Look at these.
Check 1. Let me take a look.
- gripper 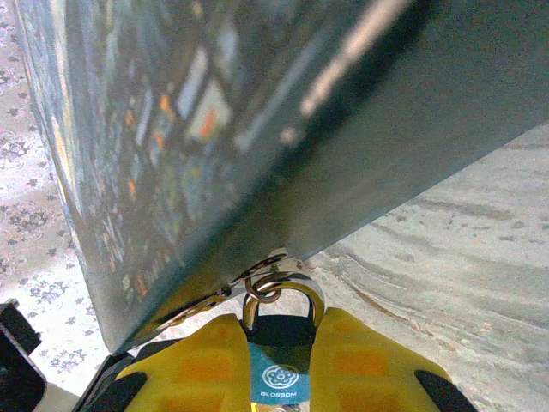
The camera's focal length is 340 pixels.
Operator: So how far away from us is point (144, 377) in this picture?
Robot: approximately 0.062 metres
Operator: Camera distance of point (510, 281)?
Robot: approximately 0.080 metres
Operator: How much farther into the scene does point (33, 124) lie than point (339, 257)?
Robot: approximately 0.421 metres
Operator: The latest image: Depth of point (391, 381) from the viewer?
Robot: approximately 0.060 metres
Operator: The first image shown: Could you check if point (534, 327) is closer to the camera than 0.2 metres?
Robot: yes
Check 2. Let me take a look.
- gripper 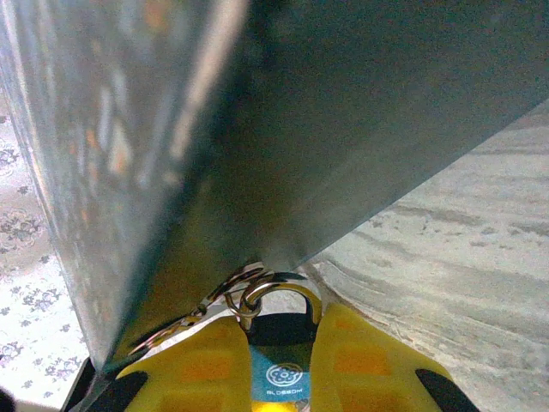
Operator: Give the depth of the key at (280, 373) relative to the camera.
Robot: approximately 0.092 metres
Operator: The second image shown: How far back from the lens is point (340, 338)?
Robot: approximately 0.077 metres
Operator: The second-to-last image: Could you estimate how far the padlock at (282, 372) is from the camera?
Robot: approximately 0.092 metres
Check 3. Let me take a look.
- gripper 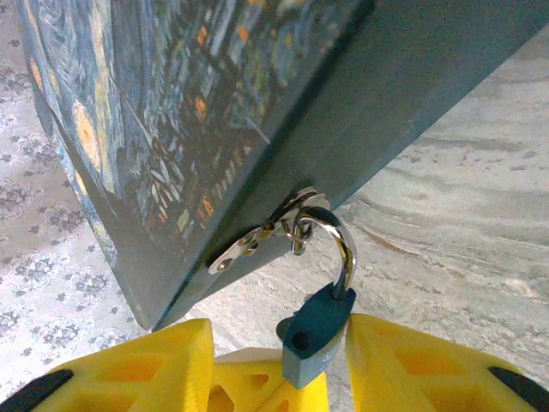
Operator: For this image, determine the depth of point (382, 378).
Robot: approximately 0.064 metres
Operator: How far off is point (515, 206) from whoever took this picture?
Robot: approximately 0.089 metres
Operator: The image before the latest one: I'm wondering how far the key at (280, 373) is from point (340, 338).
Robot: approximately 0.026 metres
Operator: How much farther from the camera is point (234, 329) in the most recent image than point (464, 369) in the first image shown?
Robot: 0.158 metres
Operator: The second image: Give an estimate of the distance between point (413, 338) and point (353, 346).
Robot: approximately 0.037 metres
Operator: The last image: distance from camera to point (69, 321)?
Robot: approximately 0.543 metres
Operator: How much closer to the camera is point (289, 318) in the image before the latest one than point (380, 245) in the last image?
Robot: 0.034 metres
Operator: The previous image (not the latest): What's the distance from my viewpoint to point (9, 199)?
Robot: approximately 0.521 metres
